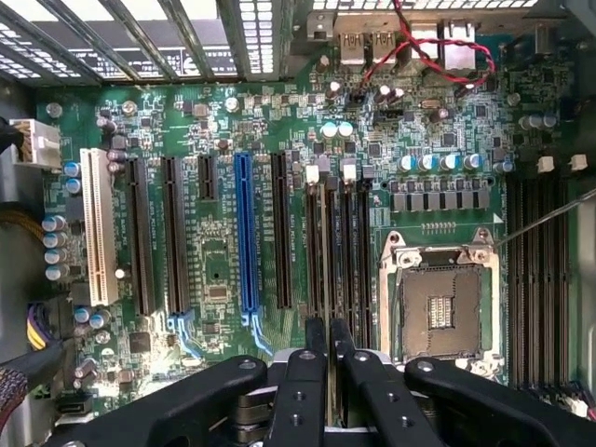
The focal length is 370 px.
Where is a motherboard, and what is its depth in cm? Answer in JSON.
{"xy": [214, 122], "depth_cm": 21.4}
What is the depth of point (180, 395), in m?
0.087
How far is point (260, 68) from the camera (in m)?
0.195
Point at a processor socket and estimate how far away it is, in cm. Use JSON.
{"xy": [437, 313], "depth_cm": 22.6}
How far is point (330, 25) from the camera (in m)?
0.186
